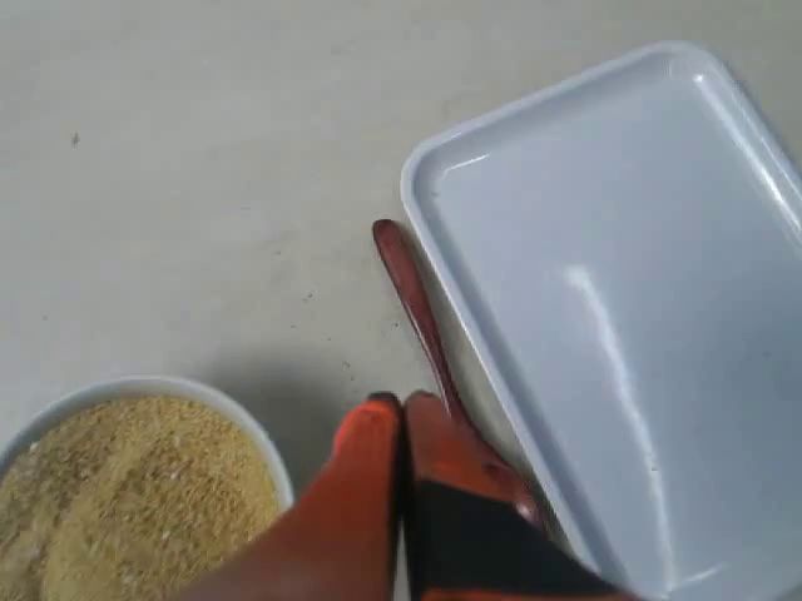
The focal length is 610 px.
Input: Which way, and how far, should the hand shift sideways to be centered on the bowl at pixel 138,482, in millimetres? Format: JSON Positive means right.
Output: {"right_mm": -105}
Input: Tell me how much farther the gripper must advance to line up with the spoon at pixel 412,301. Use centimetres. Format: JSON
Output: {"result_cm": 17.5}
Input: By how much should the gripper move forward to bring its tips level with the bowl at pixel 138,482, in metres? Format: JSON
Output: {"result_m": 0.101}
